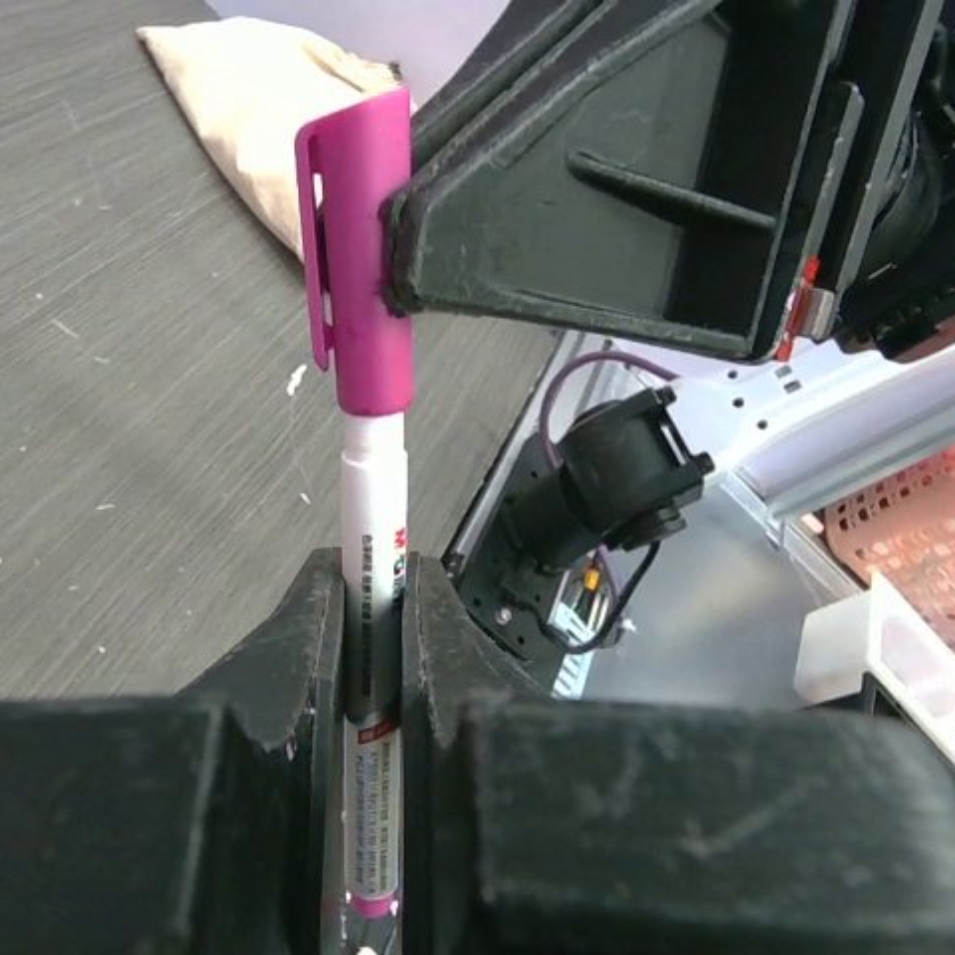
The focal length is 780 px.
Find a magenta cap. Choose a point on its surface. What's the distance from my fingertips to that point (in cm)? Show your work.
Where the fingertips would meet: at (366, 570), depth ≈ 14.9 cm
Magenta cap: at (353, 148), depth ≈ 9.6 cm
Ahead = object depth - fingertip depth = 9.6 - 14.9 = -5.3 cm
Right of the fingertips ≈ -0.1 cm
Down from the fingertips ≈ -5.8 cm
Distance = √(ahead² + right² + down²) = √((-5.3)² + (-0.1)² + (-5.8)²) = 7.9 cm
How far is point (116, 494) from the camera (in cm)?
41.5
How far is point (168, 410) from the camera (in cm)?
45.9
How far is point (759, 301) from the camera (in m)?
0.138
